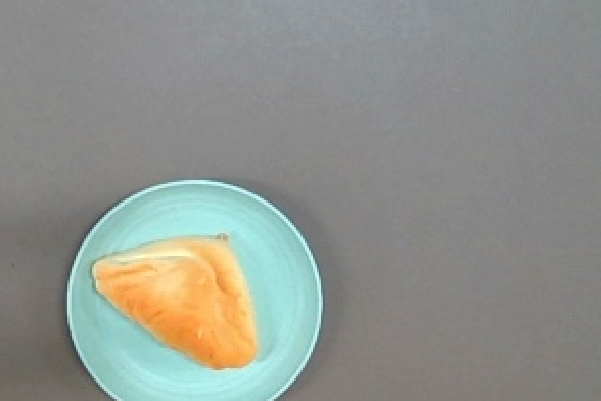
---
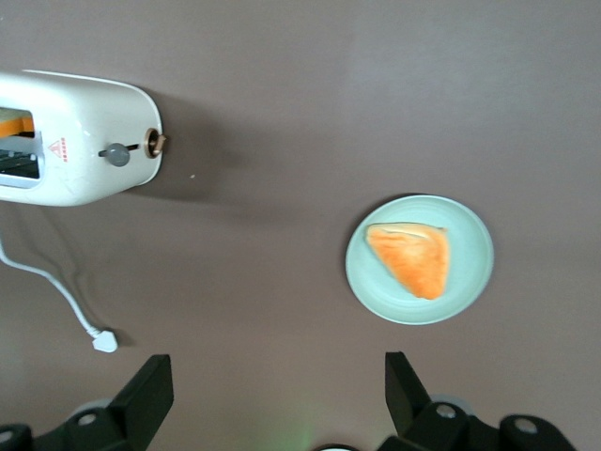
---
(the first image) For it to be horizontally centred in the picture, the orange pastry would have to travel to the right.
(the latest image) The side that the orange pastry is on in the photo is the right.
